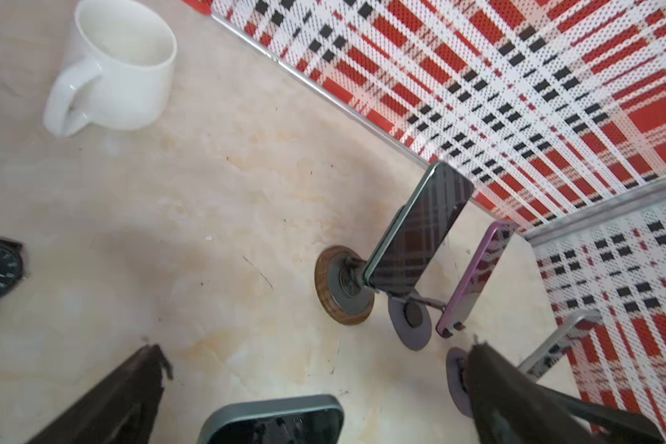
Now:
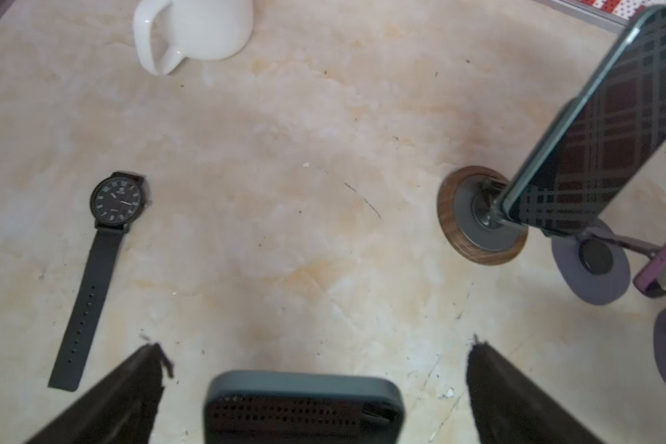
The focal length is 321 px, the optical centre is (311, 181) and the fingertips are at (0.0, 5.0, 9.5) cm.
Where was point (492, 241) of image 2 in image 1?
[353, 305]
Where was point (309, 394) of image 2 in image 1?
[287, 413]
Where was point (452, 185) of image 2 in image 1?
[325, 261]
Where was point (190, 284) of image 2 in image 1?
[74, 369]
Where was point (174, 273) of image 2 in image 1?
[53, 359]
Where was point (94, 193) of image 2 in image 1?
out of view
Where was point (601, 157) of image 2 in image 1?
[404, 243]
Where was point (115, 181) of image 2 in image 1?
out of view
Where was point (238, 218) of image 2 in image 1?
[137, 291]
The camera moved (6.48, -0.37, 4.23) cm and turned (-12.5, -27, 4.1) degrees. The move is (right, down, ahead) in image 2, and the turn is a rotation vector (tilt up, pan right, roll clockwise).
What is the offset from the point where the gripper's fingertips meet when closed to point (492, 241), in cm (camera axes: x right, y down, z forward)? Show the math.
Same point in image 1: (353, 305)
Lens distortion: small
With the camera's turn undone = (353, 305) rotated by (12.5, 27, -4.1) degrees = (531, 235)
Shift in x = 531 - 492 = 39 px
Pixels from centre = 531 - 311 = 220 px
Depth = (focal length * move right - pixels from centre * move ahead) / shift = (321 * 6.48 - 220 * 4.23) / 39 = (2080.08 - 930.6) / 39 = 1149.48 / 39 = 29.5 cm
Right of the camera ~ 16.5 cm
Down from the camera ~ 5.1 cm
Offset = (right, down, depth) - fingertips = (16.5, 5.1, 29.5) - (0.0, 5.0, 9.5) = (16.5, 0.1, 20.0) cm
If I closed now, would that point be between the fingertips? no
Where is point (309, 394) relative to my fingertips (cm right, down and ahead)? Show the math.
Same point in image 1: (287, 413)
Lens distortion: small
With the camera's turn undone = (287, 413) rotated by (12.5, 27, -4.1) degrees = (453, 329)
Shift in x = 453 - 309 = 144 px
Pixels from centre = 453 - 311 = 142 px
Depth = (focal length * move right - pixels from centre * move ahead) / shift = (321 * 6.48 - 142 * 4.23) / 144 = (2080.08 - 600.66) / 144 = 1479.42 / 144 = 10.3 cm
Right of the camera ~ -0.1 cm
Down from the camera ~ 6.4 cm
Offset = (right, down, depth) - fingertips = (-0.1, 6.4, 10.3) - (0.0, 5.0, 9.5) = (-0.1, 1.4, 0.8) cm
If I closed now, would that point be between the fingertips? maybe
